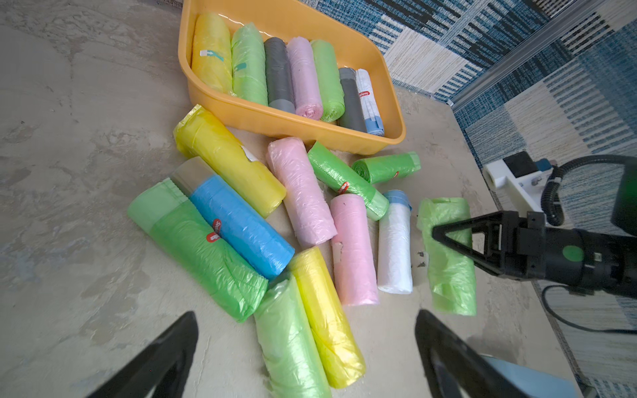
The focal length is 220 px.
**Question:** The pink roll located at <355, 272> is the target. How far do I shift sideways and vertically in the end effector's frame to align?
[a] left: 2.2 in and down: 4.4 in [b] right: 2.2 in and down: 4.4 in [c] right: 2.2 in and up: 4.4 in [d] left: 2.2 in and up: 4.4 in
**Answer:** [b]

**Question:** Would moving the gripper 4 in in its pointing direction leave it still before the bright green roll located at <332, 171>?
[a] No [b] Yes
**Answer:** [b]

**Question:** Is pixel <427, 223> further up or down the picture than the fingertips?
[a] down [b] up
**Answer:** [b]

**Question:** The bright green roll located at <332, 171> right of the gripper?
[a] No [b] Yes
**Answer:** [b]

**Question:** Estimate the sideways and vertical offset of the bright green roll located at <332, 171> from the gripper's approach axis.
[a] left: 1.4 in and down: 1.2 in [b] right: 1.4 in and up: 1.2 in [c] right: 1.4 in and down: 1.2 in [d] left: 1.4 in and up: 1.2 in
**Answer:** [c]

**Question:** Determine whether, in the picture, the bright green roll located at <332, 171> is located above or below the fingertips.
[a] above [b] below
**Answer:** [a]

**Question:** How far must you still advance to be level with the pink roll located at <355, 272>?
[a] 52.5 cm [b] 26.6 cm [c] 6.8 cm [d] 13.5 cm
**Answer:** [d]

